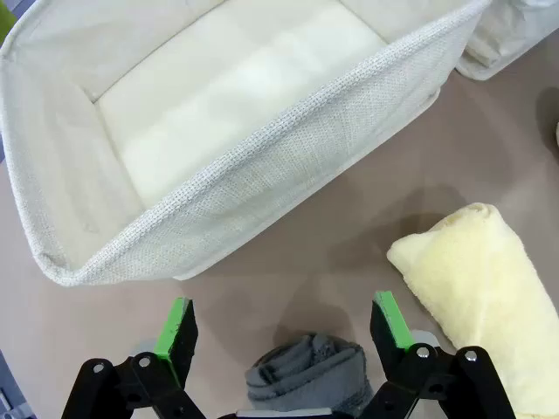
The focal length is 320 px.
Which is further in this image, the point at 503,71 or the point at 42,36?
the point at 503,71

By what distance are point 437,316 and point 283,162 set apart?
0.461ft

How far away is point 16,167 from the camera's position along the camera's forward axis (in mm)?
131

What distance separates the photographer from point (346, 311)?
229mm

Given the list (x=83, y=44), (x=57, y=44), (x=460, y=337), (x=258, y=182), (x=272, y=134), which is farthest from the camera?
(x=83, y=44)

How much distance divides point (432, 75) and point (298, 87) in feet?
0.395

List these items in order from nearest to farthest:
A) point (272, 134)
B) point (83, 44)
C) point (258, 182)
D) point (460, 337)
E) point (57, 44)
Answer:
point (272, 134) < point (258, 182) < point (460, 337) < point (57, 44) < point (83, 44)

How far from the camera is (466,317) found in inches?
6.37

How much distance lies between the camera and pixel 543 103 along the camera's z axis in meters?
0.223

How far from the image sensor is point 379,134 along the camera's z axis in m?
0.207

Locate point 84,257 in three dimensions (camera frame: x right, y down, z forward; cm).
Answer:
(-10.4, 2.3, 14.7)

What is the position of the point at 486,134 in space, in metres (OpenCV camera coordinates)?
(0.180, -0.069, 0.229)

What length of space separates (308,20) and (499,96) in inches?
7.61

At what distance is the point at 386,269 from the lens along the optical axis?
0.229 meters

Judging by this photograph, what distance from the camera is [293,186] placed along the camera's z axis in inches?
7.43

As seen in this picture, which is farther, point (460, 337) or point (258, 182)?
point (460, 337)

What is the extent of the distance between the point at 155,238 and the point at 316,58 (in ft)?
0.687

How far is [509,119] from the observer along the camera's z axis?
8.95 inches

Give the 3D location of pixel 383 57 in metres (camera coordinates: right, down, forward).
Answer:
(0.042, -0.063, 0.113)

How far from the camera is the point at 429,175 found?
0.232m

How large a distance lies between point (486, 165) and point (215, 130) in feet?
0.760

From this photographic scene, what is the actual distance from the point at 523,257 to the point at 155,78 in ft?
1.107

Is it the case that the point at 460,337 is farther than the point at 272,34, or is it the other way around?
the point at 272,34
